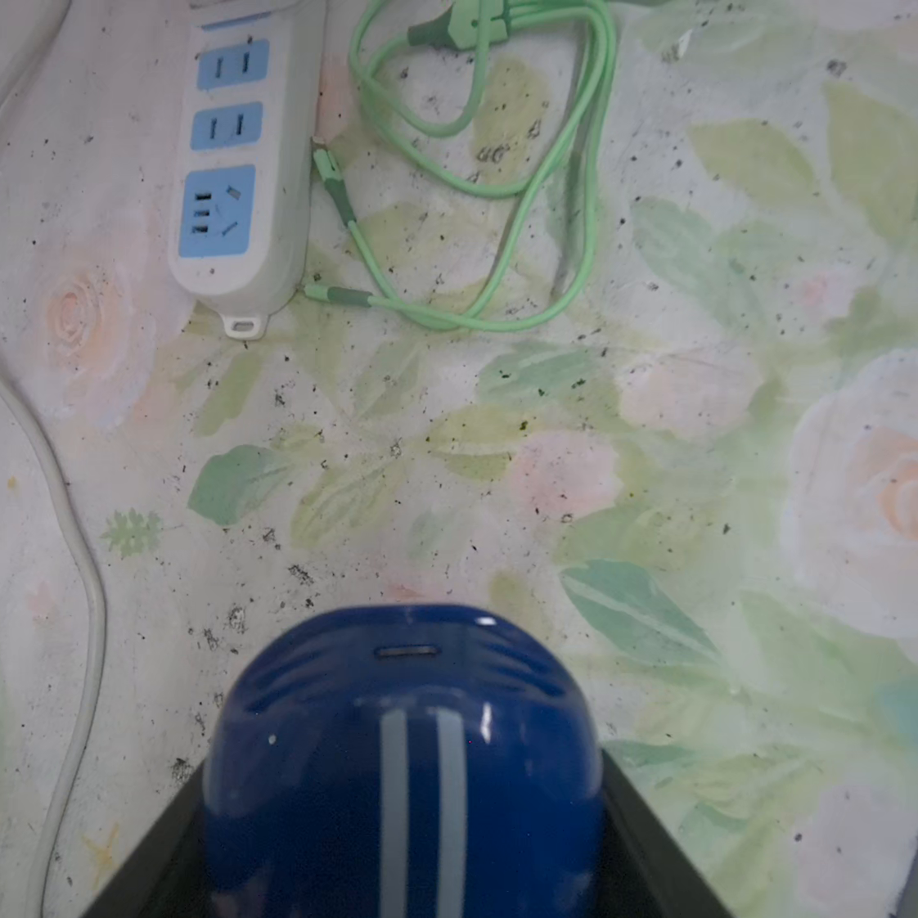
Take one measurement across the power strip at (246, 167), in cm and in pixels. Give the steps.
Actual size ~ 5.4 cm
Edge pixels: (177, 162), (309, 172)
Size in pixels = sqrt((309 - 177)**2 + (172 - 162)**2) = 132 px
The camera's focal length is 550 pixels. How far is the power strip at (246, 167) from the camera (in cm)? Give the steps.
Distance = focal length * actual size / size in pixels = 550 * 5.4 / 132 = 22.5 cm
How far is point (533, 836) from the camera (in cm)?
6.6
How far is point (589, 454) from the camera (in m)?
0.194
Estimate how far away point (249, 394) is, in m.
0.243
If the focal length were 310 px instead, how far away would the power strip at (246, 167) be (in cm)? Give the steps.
Distance = focal length * actual size / size in pixels = 310 * 5.4 / 132 = 12.7 cm
